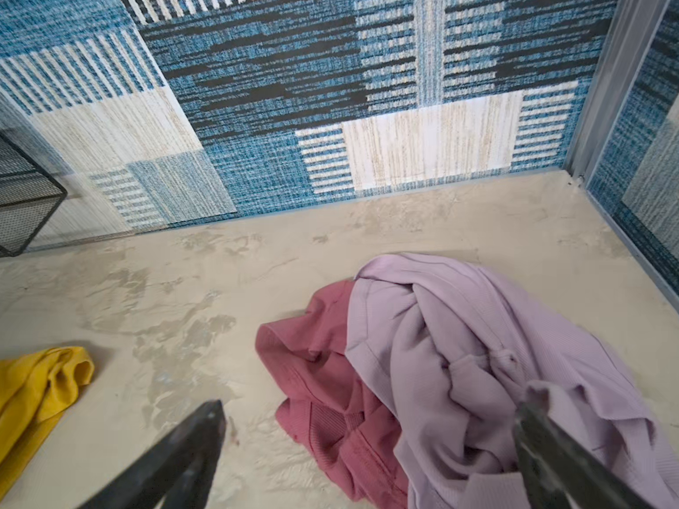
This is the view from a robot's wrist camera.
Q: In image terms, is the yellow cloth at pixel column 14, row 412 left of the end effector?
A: Yes.
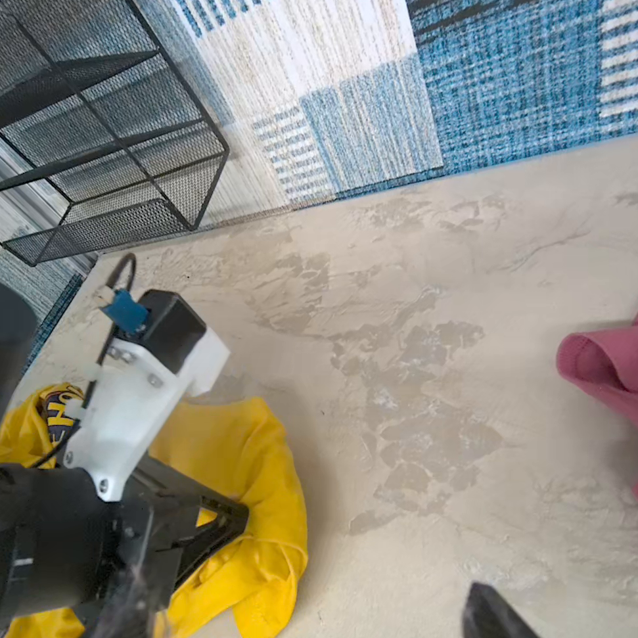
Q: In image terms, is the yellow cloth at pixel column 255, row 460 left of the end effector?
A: Yes.
